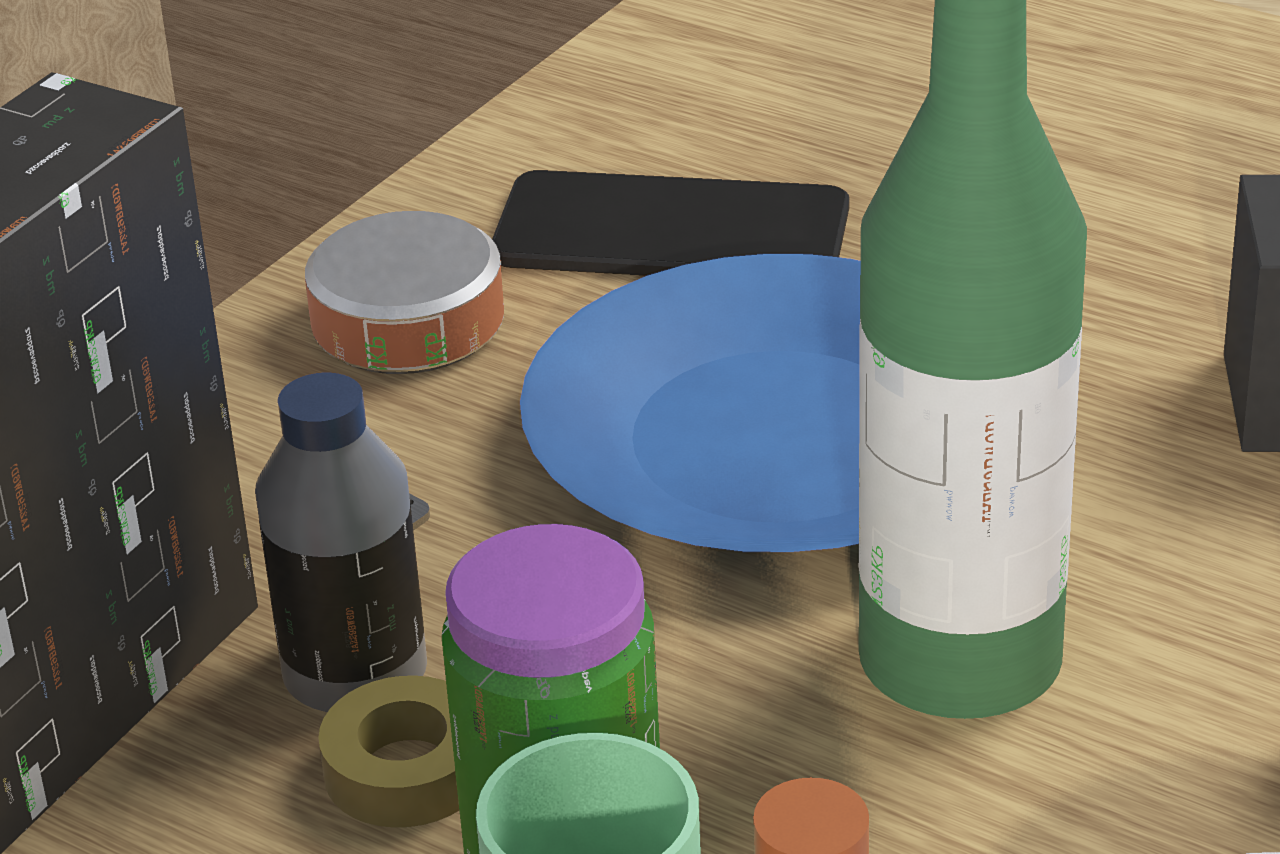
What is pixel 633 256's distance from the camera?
4.297 feet

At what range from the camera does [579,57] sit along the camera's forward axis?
4.854 ft

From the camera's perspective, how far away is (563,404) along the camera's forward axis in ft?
3.95

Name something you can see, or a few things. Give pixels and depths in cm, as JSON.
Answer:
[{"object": "plate", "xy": [711, 403], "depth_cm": 122.2}, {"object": "can", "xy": [404, 292], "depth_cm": 124.4}]

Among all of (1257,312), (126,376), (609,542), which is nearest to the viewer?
(609,542)

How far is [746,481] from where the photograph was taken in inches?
46.34

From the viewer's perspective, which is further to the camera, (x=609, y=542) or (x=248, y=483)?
(x=248, y=483)

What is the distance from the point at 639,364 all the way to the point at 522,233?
0.12 m

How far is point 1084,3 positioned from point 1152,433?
0.38 meters

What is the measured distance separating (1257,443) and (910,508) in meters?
0.23

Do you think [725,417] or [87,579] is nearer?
[87,579]

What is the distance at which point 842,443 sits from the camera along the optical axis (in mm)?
1195

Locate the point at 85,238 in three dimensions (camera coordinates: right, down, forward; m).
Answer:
(-0.185, -0.063, 0.972)

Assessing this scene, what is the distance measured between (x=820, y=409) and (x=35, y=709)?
14.29 inches

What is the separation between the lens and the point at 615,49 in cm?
148.5

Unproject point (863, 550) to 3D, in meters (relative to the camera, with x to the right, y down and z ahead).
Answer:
(0.081, 0.045, 1.054)

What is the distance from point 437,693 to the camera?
1056mm

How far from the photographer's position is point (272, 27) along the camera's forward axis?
297.3 cm
